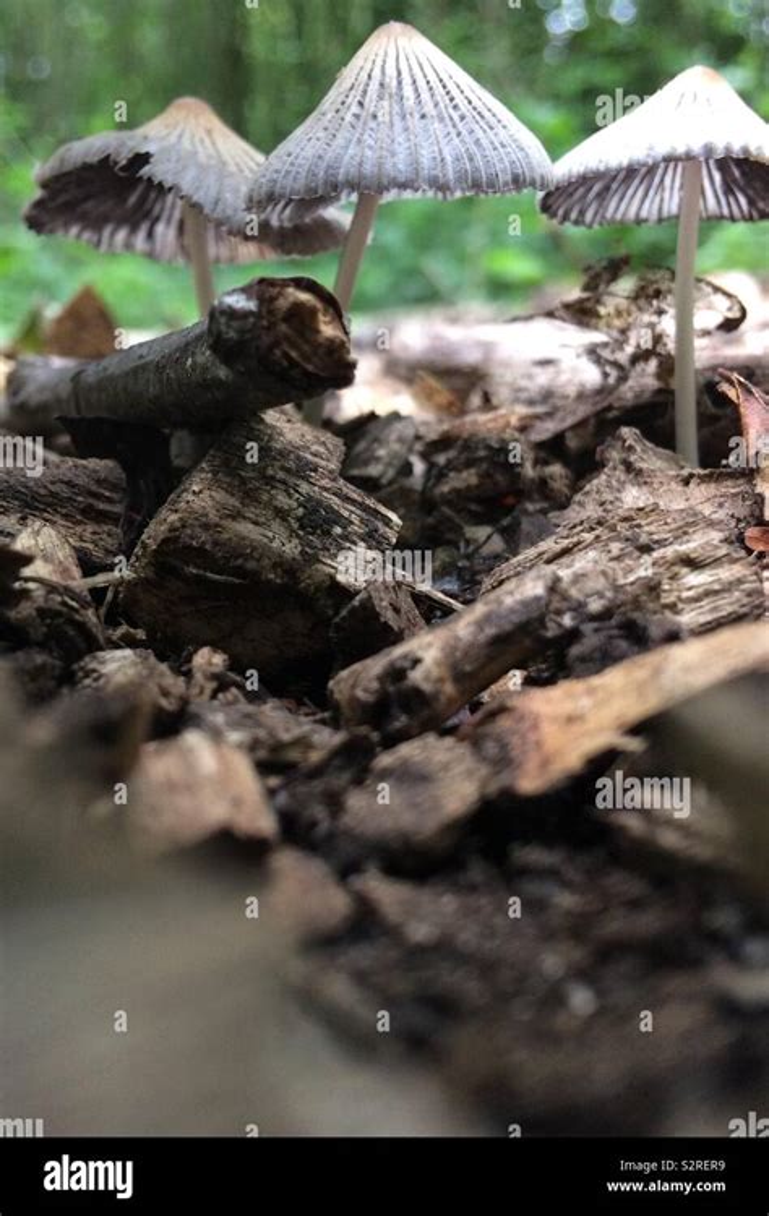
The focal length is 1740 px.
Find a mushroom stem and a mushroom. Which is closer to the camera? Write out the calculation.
Mushroom stem: pixel (685, 313), depth ~ 15.5 cm
Mushroom: pixel (174, 195), depth ~ 18.1 cm
Depths: 15.5 < 18.1
Closer: mushroom stem
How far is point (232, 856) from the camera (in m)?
0.104
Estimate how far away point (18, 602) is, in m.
0.120
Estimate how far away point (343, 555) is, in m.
0.131
